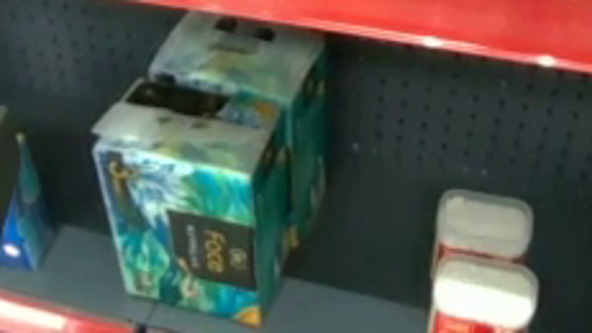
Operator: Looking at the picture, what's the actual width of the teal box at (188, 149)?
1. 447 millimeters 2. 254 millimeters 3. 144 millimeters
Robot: 3
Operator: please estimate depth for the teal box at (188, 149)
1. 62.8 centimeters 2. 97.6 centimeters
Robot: 1
